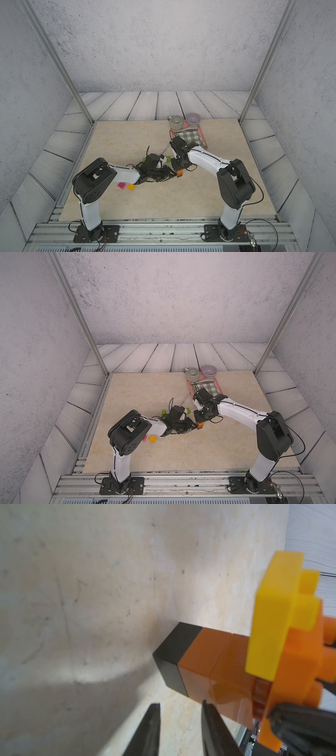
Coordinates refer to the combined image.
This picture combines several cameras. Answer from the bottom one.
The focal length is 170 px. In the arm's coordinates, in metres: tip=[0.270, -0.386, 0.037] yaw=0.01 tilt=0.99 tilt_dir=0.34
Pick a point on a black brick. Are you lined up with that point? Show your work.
Black brick: at (175, 653)
Where the gripper would land, going straight down: (152, 695)
Error right in the image ≈ 0.006 m
Error up in the image ≈ 0.027 m
Image right, in the arm's axes = (cos(yaw), sin(yaw)) = (cos(0.01), sin(0.01)) = (1.000, 0.010)
Image up, in the arm's axes = (-sin(yaw), cos(yaw)) = (-0.010, 1.000)
Move = error right × image right + error up × image up = 0.006 × (1.000, 0.010) + 0.027 × (-0.010, 1.000) = (0.006, 0.027) m
Goal = tip + move = (0.270, -0.386) + (0.006, 0.027) = (0.276, -0.359) m
Distance to move = √(0.006² + 0.027²) = 0.028 m
Lined up (within 0.02 m)? 0.028 ≥ 0.02, so no
